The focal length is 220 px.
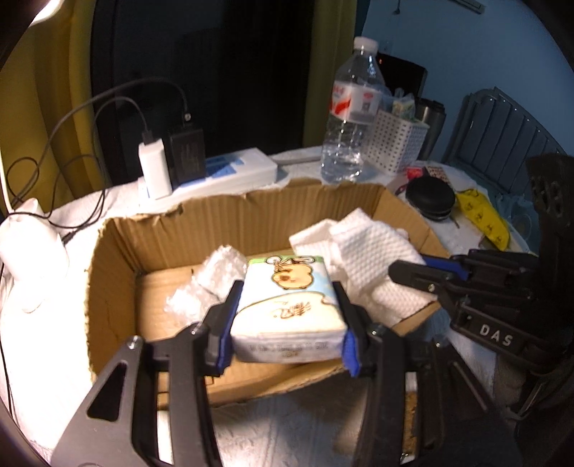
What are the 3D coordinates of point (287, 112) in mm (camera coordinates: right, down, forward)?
(9, -522, 864)

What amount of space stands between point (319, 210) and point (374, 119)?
168mm

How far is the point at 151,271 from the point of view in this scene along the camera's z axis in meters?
0.172

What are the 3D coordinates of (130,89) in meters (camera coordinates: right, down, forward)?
(-0.417, -0.383, 0.383)

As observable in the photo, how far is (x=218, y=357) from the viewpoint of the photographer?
0.067 m

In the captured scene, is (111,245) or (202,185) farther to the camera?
(202,185)

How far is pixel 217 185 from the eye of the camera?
0.841 ft

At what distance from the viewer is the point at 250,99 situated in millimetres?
723

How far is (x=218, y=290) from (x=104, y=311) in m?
0.083

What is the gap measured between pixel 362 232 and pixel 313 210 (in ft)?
0.192

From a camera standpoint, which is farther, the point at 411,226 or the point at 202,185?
the point at 202,185

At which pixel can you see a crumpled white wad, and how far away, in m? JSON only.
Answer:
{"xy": [212, 279], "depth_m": 0.141}

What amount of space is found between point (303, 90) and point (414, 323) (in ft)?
2.975

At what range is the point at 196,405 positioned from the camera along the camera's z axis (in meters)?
0.042

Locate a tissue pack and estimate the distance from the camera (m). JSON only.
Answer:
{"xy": [290, 304], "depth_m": 0.090}

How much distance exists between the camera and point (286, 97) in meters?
0.810

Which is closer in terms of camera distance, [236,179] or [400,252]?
[400,252]

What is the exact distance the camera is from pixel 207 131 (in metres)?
0.682

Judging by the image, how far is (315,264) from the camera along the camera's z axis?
0.119 meters
